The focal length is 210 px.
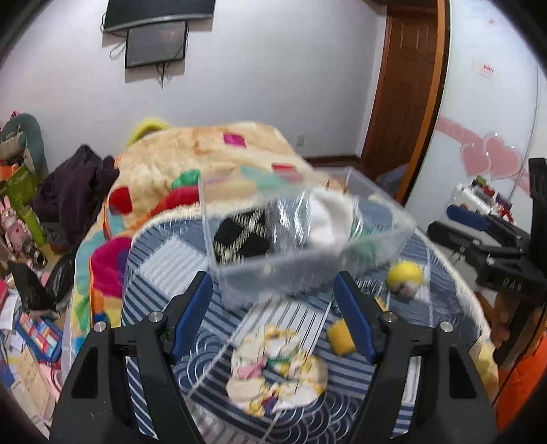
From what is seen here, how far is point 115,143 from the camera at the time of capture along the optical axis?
1073 mm

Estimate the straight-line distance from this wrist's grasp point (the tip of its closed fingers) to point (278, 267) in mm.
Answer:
48

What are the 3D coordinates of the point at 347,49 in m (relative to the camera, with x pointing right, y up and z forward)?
(0.684, 1.605, 1.387)

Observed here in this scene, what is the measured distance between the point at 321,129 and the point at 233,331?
2.026 m

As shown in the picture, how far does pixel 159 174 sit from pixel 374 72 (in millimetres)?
2292

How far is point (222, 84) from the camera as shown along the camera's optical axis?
1.222 metres

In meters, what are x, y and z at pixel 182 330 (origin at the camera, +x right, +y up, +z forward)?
(-0.035, -0.042, 0.067)

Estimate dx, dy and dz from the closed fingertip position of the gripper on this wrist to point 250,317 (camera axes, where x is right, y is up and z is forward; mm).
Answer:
(-24, -63, 66)

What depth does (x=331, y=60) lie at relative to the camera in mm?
1422

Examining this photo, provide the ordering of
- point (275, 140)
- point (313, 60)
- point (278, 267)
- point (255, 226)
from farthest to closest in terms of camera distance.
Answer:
point (313, 60) > point (275, 140) > point (255, 226) > point (278, 267)

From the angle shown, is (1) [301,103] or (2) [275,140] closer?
(2) [275,140]

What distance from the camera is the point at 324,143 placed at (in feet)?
6.583

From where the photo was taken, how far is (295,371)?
0.475 feet

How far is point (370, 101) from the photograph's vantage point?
1851 millimetres

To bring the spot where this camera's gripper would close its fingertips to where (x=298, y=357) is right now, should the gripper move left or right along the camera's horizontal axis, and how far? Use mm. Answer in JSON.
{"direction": "right", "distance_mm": 21}

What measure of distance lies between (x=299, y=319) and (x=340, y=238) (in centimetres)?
9.8

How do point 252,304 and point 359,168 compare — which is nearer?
point 252,304

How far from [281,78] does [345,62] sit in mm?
735

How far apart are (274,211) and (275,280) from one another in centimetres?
7.4

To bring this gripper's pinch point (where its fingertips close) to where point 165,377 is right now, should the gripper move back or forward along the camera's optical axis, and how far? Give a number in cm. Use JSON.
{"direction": "back", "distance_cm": 8.8}

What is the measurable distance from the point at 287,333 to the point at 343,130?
7.359 feet

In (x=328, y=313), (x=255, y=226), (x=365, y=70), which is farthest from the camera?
(x=365, y=70)

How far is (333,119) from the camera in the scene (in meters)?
1.863

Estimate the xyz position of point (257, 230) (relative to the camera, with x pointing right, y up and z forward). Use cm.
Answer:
(-1.9, -1.1, 24.5)

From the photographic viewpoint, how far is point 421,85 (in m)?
1.248

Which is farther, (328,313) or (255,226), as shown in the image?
(255,226)

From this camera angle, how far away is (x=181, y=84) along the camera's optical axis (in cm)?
108.0
